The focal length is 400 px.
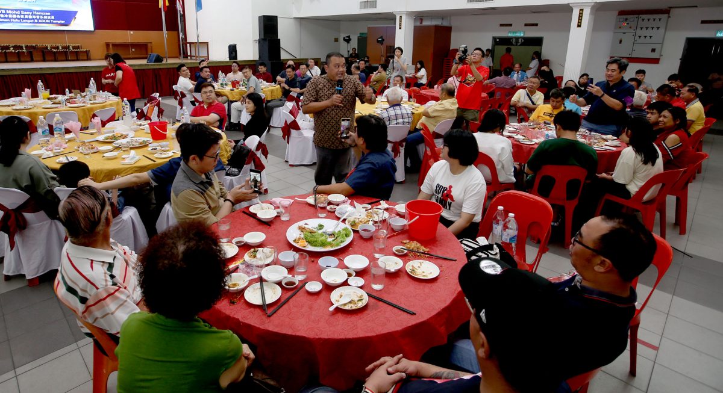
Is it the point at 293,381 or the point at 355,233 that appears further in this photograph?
the point at 355,233

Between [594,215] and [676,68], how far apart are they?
971 centimetres

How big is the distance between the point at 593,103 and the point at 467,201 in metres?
3.87

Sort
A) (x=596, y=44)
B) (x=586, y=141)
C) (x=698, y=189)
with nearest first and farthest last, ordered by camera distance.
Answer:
1. (x=586, y=141)
2. (x=698, y=189)
3. (x=596, y=44)

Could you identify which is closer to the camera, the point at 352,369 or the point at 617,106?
the point at 352,369

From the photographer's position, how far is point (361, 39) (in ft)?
62.2

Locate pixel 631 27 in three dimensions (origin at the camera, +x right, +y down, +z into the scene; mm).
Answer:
(7597, -4770, 11266)

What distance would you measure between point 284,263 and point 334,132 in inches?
92.3

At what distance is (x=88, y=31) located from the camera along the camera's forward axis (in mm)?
15711

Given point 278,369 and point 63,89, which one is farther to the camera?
point 63,89

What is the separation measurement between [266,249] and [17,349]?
6.14 ft

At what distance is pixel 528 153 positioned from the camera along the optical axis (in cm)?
462

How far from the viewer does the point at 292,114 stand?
6.48 metres

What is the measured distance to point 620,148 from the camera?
454 cm

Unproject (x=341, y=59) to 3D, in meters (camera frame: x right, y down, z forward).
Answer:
(-0.20, -1.39, 4.05)

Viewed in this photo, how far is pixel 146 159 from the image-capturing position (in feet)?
12.6

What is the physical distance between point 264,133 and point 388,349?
12.0 ft

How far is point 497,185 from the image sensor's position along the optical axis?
13.8 feet

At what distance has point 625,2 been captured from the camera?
9.55 meters

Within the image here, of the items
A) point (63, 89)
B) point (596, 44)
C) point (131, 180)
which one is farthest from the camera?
point (596, 44)

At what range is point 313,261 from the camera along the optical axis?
6.98 ft

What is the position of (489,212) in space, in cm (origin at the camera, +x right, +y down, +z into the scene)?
(91, 12, 285)

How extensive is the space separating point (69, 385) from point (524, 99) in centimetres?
685
